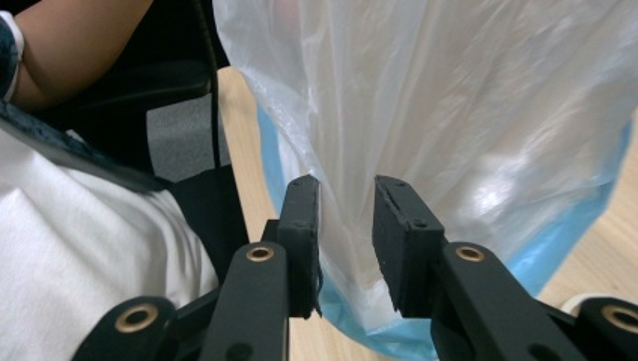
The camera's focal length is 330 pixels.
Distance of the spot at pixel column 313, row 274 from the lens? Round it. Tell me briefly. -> 8 centimetres from the camera.
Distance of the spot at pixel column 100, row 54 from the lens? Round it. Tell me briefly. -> 40 centimetres from the camera.
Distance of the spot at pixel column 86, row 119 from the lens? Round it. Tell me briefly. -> 44 centimetres from the camera.
